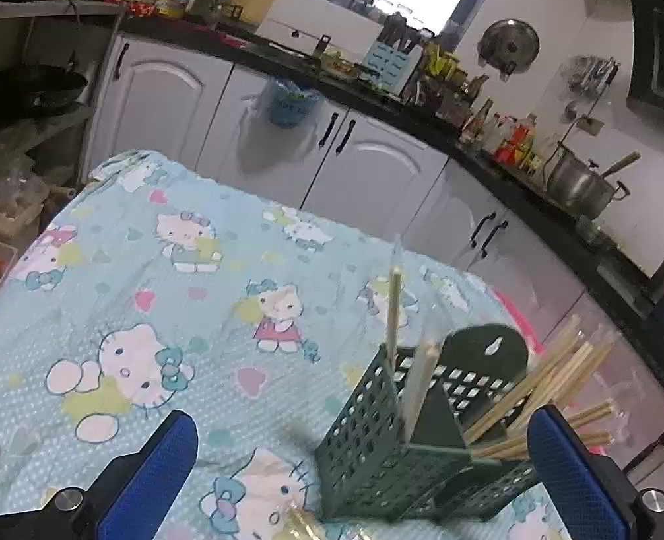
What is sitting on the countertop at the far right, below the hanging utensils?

It's a silver metal pot with a handle sticking up out of it.

What's the distance between the spot at [562, 253] and the holder at [410, 447]? I need it in millimeters.

772 mm.

distance camera the holder at [410, 447]
I need it in millimeters.

219 mm.

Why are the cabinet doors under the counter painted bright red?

They aren't red; they're white or pale grey.

Next: the spot at [657, 217] or the spot at [235, 20], which is closer to the camera?

The spot at [657, 217].

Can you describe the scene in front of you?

I'm looking at a kitchen with a cartoon-patterned cloth spread out in front of me and a perforated plastic container of sticks between my gripper fingers. Behind it, a dark countertop crowded with bottles, utensils and cookware runs above a row of cabinets.

